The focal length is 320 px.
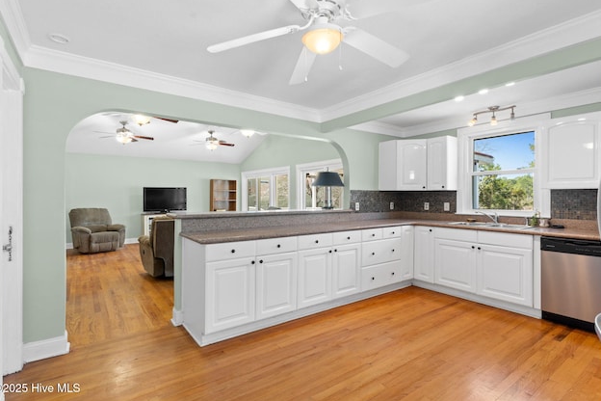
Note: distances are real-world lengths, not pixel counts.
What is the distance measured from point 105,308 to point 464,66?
4.24 meters

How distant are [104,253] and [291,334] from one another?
546cm

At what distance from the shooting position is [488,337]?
276cm

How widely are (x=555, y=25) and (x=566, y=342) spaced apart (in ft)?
8.13

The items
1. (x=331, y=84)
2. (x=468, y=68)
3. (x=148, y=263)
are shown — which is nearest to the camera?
(x=468, y=68)

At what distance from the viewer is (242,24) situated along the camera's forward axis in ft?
6.91

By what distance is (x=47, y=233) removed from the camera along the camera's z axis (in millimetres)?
2435

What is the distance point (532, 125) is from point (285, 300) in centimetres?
354

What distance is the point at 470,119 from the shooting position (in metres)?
4.33

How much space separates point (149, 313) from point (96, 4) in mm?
2767

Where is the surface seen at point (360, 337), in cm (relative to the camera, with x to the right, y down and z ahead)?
(53, 120, 276)

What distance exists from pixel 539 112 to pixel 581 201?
1.11 m

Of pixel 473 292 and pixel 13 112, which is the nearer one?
pixel 13 112

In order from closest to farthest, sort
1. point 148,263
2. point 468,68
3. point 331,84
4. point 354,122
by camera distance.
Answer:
point 468,68 → point 331,84 → point 354,122 → point 148,263

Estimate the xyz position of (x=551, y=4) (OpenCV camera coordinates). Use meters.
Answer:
(1.49, -1.17, 1.88)

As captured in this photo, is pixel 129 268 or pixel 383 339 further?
pixel 129 268

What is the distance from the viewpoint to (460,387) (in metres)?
2.05

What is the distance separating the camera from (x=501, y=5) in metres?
1.89

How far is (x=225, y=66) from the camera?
2742mm

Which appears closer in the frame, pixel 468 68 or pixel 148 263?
pixel 468 68

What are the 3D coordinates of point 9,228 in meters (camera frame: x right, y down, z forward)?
(-1.97, 0.19, 2.14)

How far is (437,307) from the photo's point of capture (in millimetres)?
3480

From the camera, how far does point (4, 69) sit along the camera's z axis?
6.13ft
